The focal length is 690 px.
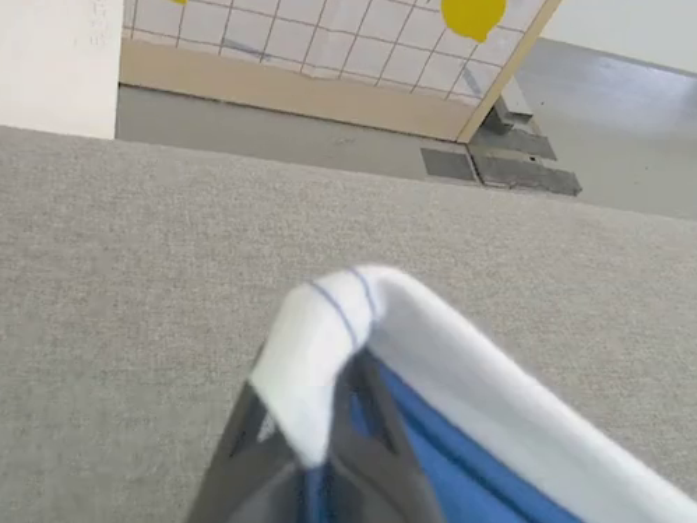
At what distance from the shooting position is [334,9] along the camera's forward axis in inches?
29.82

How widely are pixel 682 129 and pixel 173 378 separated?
1205 millimetres

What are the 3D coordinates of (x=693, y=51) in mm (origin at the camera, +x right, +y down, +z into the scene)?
(548, -337, 1161)

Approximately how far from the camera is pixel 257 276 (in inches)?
9.82

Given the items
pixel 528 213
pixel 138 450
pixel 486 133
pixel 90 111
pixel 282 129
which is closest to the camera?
pixel 138 450

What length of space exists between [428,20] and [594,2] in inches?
15.27

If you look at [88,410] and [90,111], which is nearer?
[88,410]

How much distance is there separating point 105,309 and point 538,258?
0.634ft

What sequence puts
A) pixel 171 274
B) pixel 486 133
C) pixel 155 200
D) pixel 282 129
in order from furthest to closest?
pixel 486 133 → pixel 282 129 → pixel 155 200 → pixel 171 274

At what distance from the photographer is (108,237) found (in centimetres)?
23.8

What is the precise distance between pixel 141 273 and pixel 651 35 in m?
1.10

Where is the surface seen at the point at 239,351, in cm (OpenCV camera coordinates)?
(-3.7, 3.0, 22.4)

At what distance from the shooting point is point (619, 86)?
120.4 centimetres

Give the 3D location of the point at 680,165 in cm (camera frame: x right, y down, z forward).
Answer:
(52.5, -15.2, 114.5)

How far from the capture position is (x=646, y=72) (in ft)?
4.15

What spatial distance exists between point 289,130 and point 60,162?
0.61 metres

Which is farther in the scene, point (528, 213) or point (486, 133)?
point (486, 133)

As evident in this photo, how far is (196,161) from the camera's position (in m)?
0.29

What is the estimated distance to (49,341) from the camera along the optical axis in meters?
0.20

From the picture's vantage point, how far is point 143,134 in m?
0.76

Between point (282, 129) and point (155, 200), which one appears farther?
point (282, 129)

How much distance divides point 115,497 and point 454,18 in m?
0.72

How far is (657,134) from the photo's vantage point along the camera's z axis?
1.18 m
